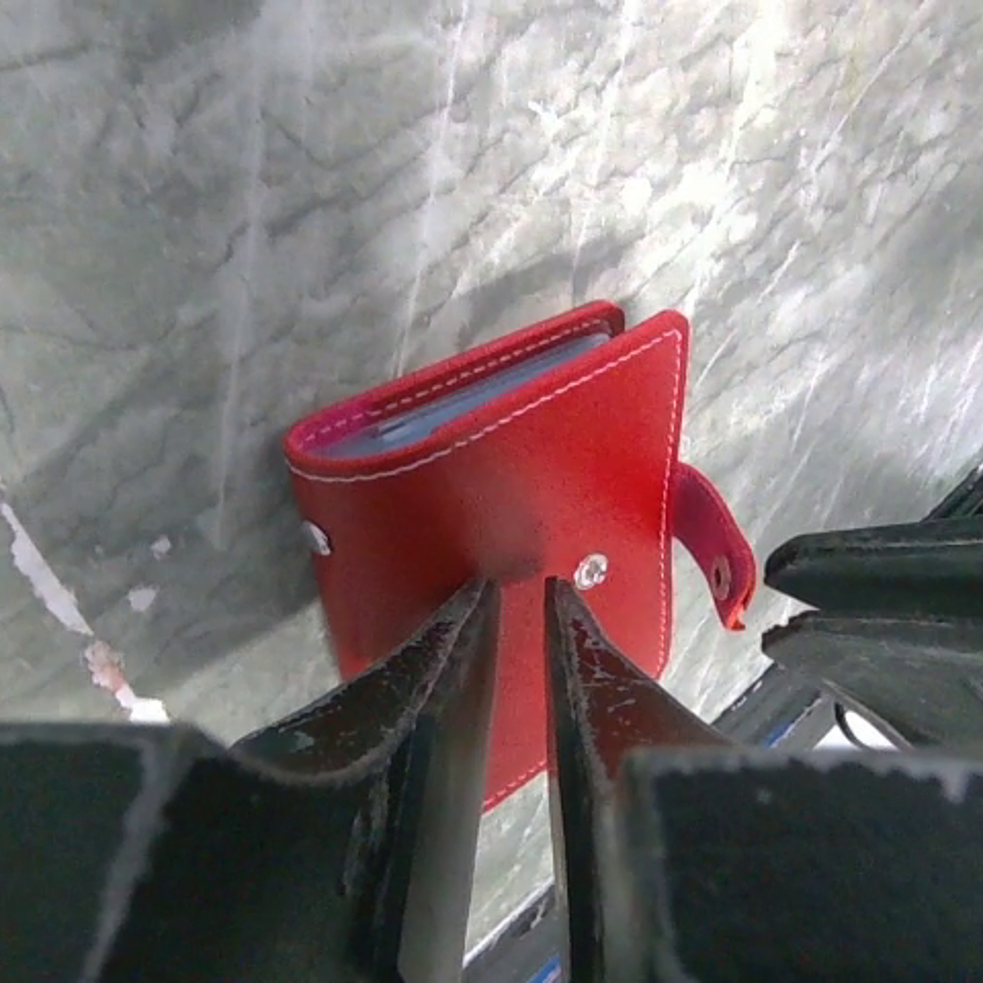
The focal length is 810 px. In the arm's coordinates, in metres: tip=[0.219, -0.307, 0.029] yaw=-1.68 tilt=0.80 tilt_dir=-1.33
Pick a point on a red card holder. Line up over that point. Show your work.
Red card holder: at (558, 480)
Where the gripper would land: (469, 536)
Gap right in the picture: about 0.007 m
Gap up in the picture: about 0.020 m
Picture right, in the arm's axes = (cos(yaw), sin(yaw)) = (cos(-1.68), sin(-1.68)) = (-0.109, -0.994)
Picture up, in the arm's axes = (-sin(yaw), cos(yaw)) = (0.994, -0.109)
Move = gap right * picture right + gap up * picture up = 0.007 * (-0.109, -0.994) + 0.020 * (0.994, -0.109) = (0.019, -0.009) m
Goal = tip + move = (0.219, -0.307) + (0.019, -0.009) = (0.238, -0.316) m
Distance to move = sqrt(0.019^2 + (-0.009)^2) = 0.021 m
Lined up before moving (within 0.02 m)? 0.021 >= 0.02, so no
